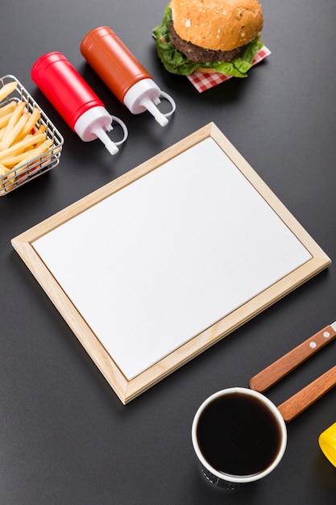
<question>how about the beef patty, is it farther than 2.2 ft from the camera
Answer yes or no.</question>
<answer>yes</answer>
<question>How far away does the blank white paper sit from the point where this was shot? Use a full sentence.</question>
<answer>Looking through the camera, the blank white paper is about 4.4 ft away.</answer>
<question>what's the real distance the red squeeze bottle at 73,98 to the beef patty at 201,52
Use a full sentence.</question>
<answer>Measured in 3D, the distance from the red squeeze bottle at 73,98 to the beef patty at 201,52 is 0.6 ft.</answer>
<question>Looking at this photo, what's the depth of the red squeeze bottle at 73,98? Use a full sentence.</question>
<answer>The red squeeze bottle at 73,98 has a depth from the camera of 4.6 ft.</answer>
<question>I need to know: is the red checkered napkin over 7 ft from the camera? Answer yes or no.</question>
<answer>no</answer>
<question>Tell me the distance from the camera to the white bottle cap at 96,127. Use a full sentence.</question>
<answer>The depth of the white bottle cap at 96,127 is 4.6 ft.</answer>
<question>Estimate how far the white bottle cap at 96,127 lies from the red checkered napkin at 219,78 in the physical scene. Reply in plain English.</question>
<answer>Straight-line distance, the red checkered napkin at 219,78 to the white bottle cap at 96,127: 0.7 ft.</answer>
